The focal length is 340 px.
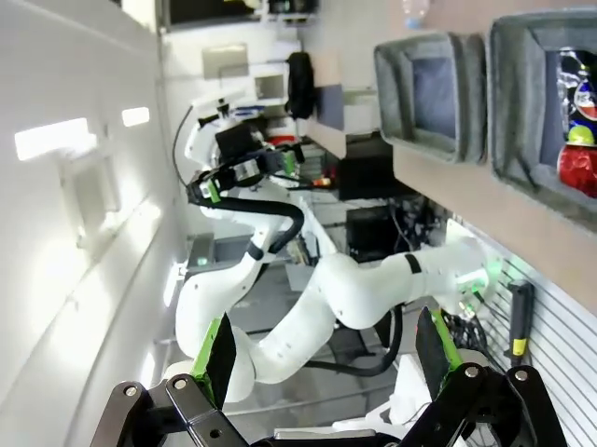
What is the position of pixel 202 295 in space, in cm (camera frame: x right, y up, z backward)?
(-18.6, -12.7, -65.7)

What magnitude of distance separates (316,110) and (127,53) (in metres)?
3.141

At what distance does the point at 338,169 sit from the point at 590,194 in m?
1.535

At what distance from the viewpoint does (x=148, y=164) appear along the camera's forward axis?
4277 millimetres

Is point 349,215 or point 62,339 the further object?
point 349,215

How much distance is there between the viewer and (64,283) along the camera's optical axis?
1.940 metres

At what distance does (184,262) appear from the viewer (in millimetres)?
5478

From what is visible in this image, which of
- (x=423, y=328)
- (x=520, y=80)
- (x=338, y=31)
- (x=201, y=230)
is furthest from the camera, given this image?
(x=201, y=230)

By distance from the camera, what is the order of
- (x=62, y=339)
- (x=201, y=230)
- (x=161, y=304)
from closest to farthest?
1. (x=62, y=339)
2. (x=161, y=304)
3. (x=201, y=230)

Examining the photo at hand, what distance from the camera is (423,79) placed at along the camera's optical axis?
25.25 inches

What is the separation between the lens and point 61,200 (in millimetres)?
2041

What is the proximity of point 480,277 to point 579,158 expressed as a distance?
20.07 inches

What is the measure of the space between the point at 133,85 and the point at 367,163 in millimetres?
3633

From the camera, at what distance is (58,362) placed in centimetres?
165.3

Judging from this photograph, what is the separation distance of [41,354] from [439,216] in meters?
2.658

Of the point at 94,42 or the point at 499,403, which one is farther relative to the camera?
the point at 94,42

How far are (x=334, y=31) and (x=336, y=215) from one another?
2.432 m

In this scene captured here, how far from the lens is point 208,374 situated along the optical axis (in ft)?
0.397

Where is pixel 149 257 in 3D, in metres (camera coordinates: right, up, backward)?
(-1.743, -0.308, -3.819)

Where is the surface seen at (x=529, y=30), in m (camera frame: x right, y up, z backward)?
(0.304, 0.263, -0.314)

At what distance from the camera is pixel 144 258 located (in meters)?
3.644

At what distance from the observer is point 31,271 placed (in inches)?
62.51
